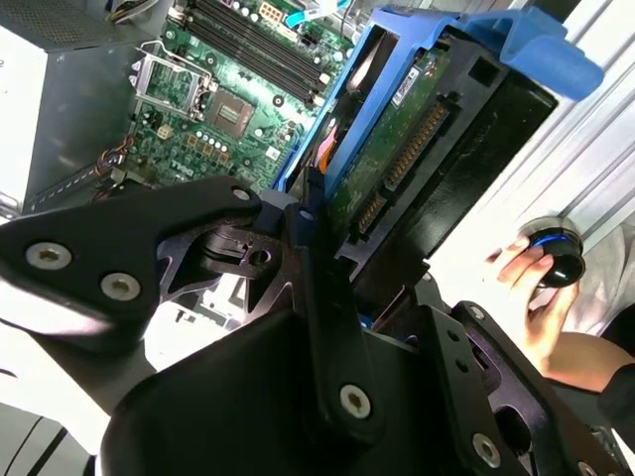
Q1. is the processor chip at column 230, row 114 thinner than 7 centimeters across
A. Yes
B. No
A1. A. Yes

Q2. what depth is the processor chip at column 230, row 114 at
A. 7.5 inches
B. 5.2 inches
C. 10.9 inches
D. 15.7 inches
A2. D. 15.7 inches

